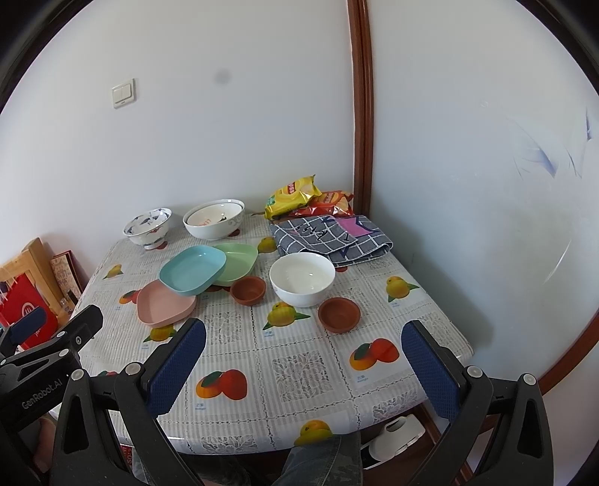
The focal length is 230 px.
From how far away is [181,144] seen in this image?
61.2 cm

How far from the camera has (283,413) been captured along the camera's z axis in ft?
0.863

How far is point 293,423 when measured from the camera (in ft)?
0.820

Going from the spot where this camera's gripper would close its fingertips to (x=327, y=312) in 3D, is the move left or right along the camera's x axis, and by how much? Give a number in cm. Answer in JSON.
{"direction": "right", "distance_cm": 3.9}

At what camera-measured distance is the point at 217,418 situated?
248 mm

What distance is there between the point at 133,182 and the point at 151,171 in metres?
0.083

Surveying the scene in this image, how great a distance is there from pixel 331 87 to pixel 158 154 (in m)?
0.627

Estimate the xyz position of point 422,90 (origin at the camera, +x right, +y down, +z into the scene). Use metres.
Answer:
(0.306, -0.428, 0.427)

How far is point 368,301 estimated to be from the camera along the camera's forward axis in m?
0.435

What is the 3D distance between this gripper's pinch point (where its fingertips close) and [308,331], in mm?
272

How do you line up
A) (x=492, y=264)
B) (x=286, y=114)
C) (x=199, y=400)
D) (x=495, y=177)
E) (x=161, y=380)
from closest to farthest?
(x=161, y=380) → (x=199, y=400) → (x=495, y=177) → (x=492, y=264) → (x=286, y=114)

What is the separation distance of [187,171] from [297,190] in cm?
38.3

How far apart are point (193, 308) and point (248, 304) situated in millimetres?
115

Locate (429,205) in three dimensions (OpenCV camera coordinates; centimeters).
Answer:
(33.5, -13.1, 54.6)

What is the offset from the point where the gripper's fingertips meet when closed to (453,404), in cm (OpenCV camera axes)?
(5.1, 1.6, -7.4)

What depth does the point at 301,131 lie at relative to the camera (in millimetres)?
705

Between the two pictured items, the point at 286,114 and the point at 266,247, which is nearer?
the point at 266,247

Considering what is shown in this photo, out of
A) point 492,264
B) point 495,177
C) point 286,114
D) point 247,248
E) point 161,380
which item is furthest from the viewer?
point 286,114

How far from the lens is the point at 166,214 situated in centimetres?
67.0

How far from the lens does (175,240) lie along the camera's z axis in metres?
0.660

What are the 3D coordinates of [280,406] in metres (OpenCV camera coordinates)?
(-0.034, 0.214, 0.273)

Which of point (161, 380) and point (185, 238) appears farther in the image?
point (185, 238)

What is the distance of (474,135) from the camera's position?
1.106ft

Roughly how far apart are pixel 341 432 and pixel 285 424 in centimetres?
8.1

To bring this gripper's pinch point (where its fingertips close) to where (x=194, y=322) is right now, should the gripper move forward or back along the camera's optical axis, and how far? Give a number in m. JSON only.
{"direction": "back", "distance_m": 0.032}

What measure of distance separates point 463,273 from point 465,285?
0.030 meters

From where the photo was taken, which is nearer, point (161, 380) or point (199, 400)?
point (161, 380)
